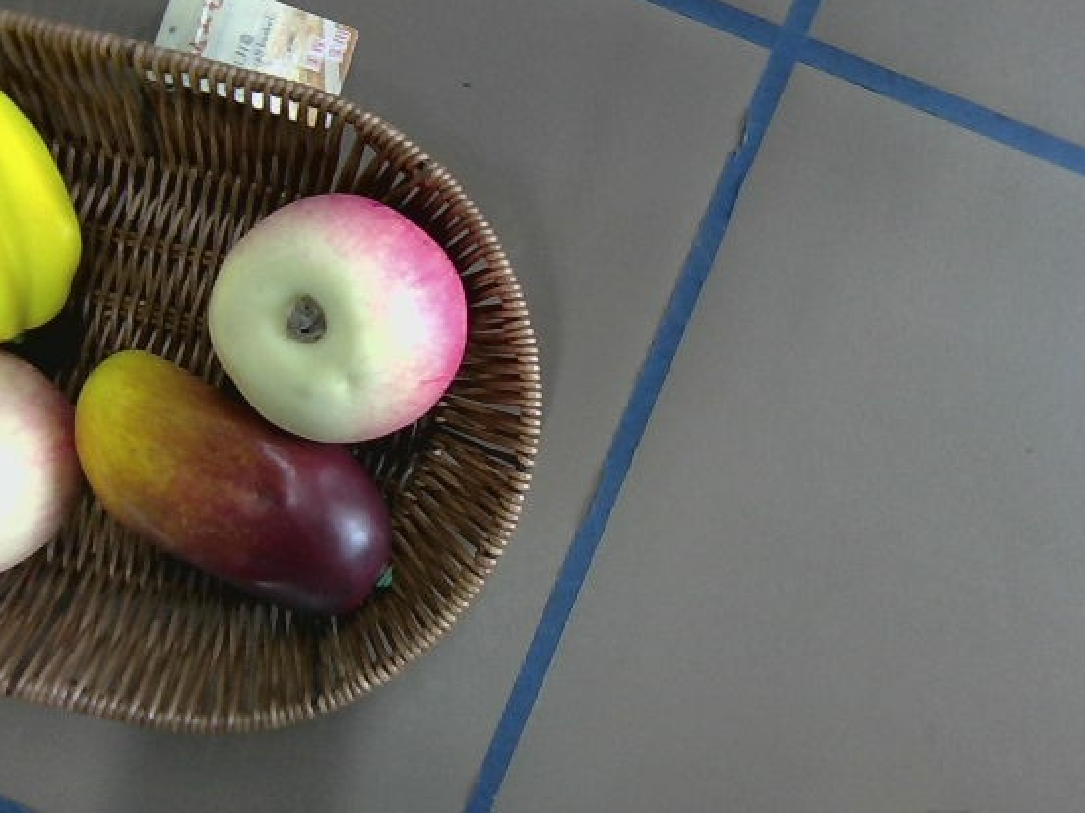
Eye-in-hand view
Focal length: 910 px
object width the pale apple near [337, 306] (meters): 0.078
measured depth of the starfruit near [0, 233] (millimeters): 293
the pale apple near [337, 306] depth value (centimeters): 27.1
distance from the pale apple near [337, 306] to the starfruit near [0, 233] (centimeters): 11.8
